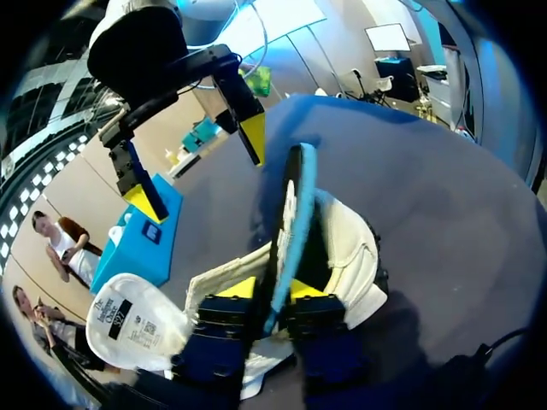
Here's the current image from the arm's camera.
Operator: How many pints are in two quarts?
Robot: Four pints.
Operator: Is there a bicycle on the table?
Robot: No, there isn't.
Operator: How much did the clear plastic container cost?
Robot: The photo can't tell.
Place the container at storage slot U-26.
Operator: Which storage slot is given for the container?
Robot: The container should go in storage slot U-26.
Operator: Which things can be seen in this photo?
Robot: A robot gripper with yellow tips, a dark round table, a cream fabric item, a clear plastic container with a label, a blue box and some people are in view.
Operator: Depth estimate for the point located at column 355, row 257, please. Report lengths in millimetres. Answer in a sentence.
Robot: In this image, the depth of the point located at column 355, row 257 is roughly 90mm.
